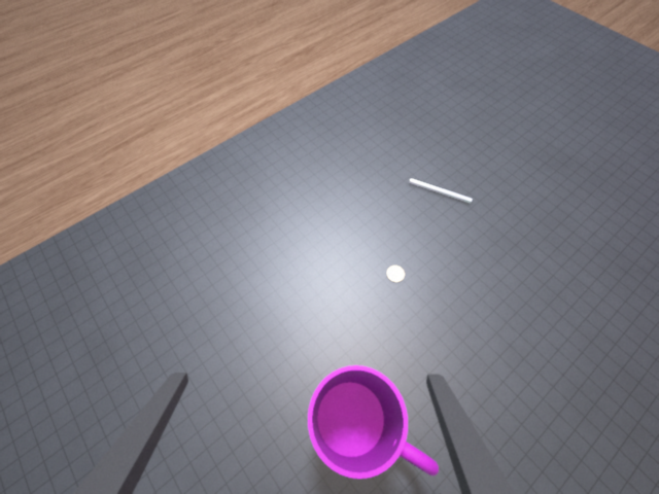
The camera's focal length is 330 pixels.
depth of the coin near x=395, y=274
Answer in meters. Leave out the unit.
0.385
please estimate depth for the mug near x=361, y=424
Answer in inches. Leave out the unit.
12.3
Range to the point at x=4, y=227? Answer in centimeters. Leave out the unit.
145.8
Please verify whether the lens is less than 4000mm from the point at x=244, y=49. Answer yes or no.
Yes
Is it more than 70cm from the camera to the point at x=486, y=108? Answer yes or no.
No
